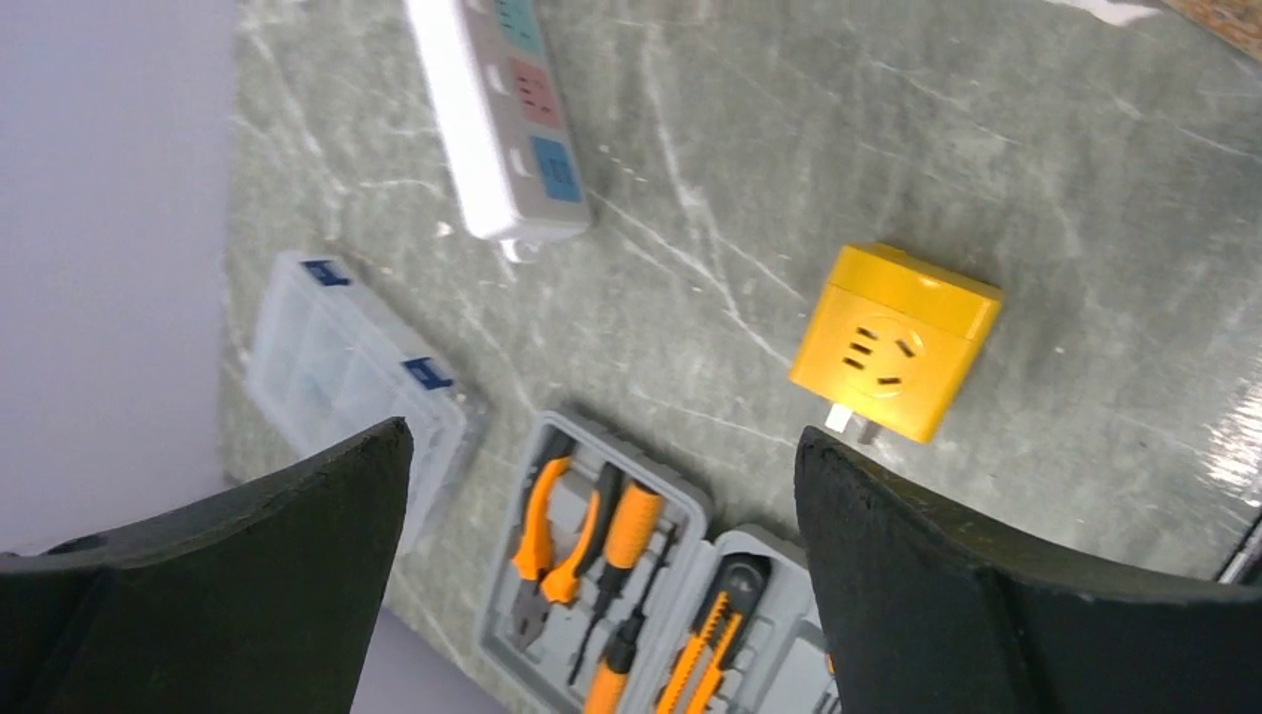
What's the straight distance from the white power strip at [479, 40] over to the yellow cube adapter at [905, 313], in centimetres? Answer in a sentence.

Taking depth into account, the white power strip at [479, 40] and the yellow cube adapter at [905, 313] are 23.2 centimetres apart.

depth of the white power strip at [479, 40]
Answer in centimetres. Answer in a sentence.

The camera is separated from the white power strip at [479, 40] by 30.7 centimetres.

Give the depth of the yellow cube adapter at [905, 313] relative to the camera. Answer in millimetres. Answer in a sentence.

In this image, the depth of the yellow cube adapter at [905, 313] is roughly 234 millimetres.

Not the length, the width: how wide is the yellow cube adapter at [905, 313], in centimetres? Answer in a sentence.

A gripper closing on the yellow cube adapter at [905, 313] needs an opening of about 5.8 centimetres.

